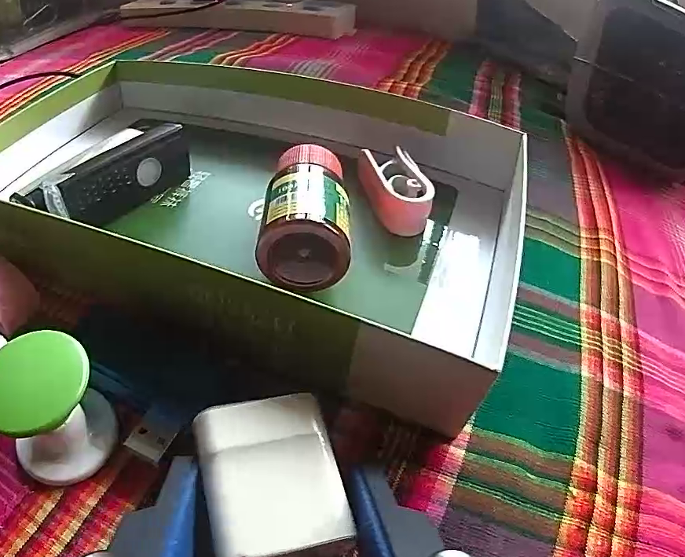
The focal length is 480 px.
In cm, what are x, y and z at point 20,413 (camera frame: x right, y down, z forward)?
(-7.5, 3.0, 9.2)

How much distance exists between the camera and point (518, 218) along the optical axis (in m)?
0.168

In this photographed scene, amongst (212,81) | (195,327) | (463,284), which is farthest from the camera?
(212,81)

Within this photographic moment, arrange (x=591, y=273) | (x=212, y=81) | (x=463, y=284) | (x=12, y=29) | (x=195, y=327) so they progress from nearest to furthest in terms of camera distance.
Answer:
1. (x=195, y=327)
2. (x=463, y=284)
3. (x=591, y=273)
4. (x=212, y=81)
5. (x=12, y=29)

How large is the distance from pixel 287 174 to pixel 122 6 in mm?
458

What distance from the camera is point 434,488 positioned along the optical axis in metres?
0.124

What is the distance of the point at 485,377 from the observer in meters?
0.115

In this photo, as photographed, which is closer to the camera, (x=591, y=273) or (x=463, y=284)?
(x=463, y=284)

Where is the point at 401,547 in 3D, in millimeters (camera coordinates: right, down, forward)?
(12, 48, 79)

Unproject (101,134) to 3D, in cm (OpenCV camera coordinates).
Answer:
(-13.6, -8.9, 25.0)

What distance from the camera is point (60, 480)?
10.7 cm

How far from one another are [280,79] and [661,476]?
9.68 inches

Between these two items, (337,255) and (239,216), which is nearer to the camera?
(337,255)

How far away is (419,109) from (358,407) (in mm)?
151

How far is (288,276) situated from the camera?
16.0cm

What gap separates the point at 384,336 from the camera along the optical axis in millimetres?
119

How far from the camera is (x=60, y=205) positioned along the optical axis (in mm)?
170

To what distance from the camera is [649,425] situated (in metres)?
0.148

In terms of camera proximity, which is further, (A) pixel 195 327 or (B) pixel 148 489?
(A) pixel 195 327

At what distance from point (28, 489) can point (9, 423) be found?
0.032 metres

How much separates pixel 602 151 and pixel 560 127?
0.038m

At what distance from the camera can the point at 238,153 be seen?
23.7cm

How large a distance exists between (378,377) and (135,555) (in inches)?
3.11
